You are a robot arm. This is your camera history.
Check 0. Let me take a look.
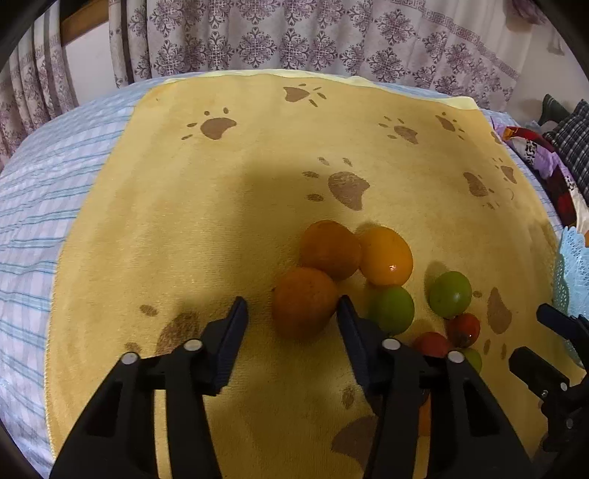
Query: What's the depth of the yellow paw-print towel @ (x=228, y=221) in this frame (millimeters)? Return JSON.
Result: {"estimate_mm": 152}
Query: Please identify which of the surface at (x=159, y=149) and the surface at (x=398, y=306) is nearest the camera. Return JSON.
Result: {"estimate": "surface at (x=398, y=306)"}
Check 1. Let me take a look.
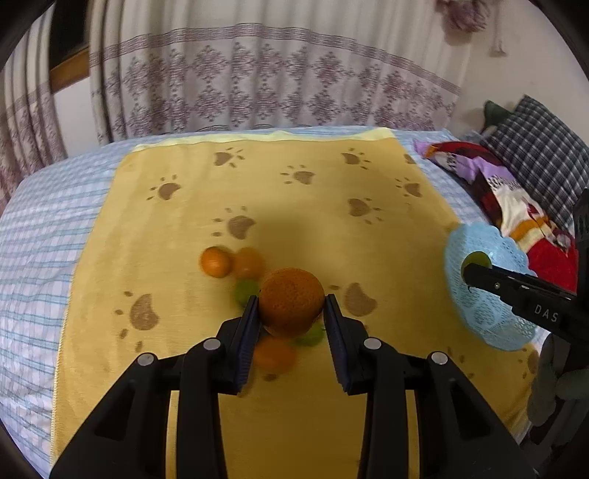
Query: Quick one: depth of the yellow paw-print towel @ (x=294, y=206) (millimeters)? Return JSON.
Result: {"estimate_mm": 344}
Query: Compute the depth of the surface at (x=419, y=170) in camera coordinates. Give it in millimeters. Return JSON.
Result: {"estimate_mm": 445}
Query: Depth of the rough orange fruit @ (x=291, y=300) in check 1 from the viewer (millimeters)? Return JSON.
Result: {"estimate_mm": 107}
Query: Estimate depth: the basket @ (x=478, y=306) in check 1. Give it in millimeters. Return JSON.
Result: {"estimate_mm": 244}
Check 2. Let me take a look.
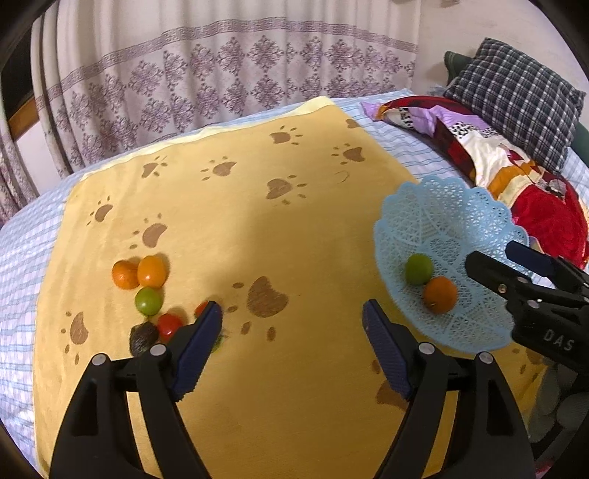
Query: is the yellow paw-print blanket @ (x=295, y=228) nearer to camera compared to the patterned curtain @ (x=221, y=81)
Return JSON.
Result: {"estimate": true}
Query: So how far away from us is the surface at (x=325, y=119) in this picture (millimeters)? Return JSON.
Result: {"estimate_mm": 430}
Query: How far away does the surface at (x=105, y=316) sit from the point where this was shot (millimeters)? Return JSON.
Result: {"estimate_mm": 188}
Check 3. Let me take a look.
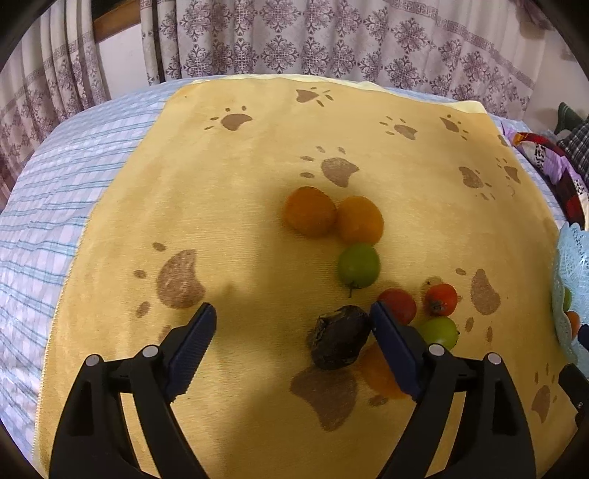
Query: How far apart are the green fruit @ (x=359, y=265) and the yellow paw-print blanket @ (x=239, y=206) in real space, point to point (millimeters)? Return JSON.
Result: {"estimate_mm": 103}
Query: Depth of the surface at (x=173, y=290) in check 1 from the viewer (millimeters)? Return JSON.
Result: {"estimate_mm": 227}
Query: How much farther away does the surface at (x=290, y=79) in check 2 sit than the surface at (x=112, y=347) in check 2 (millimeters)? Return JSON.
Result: {"estimate_mm": 547}
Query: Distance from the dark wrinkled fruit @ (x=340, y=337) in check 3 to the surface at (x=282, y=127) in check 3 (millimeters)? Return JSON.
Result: {"estimate_mm": 238}
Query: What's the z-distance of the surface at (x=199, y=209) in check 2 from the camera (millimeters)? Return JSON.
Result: {"estimate_mm": 296}
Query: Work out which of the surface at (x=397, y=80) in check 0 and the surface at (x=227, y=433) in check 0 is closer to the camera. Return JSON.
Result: {"estimate": "surface at (x=227, y=433) in check 0"}
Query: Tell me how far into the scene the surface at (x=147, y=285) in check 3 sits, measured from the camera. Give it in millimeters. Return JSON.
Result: {"estimate_mm": 134}
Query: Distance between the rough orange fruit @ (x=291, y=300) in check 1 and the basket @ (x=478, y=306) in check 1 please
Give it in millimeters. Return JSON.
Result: {"estimate_mm": 317}
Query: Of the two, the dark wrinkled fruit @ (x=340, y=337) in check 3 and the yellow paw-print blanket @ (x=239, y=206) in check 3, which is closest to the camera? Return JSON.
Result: {"estimate": "dark wrinkled fruit"}
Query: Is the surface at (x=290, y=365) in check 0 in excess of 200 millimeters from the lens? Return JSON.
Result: {"estimate": false}
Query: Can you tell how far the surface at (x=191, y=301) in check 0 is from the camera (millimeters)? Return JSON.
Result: {"estimate_mm": 119}
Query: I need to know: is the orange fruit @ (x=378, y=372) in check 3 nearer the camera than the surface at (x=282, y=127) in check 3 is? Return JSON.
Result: {"estimate": true}
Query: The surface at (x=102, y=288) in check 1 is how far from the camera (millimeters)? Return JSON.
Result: {"estimate_mm": 203}
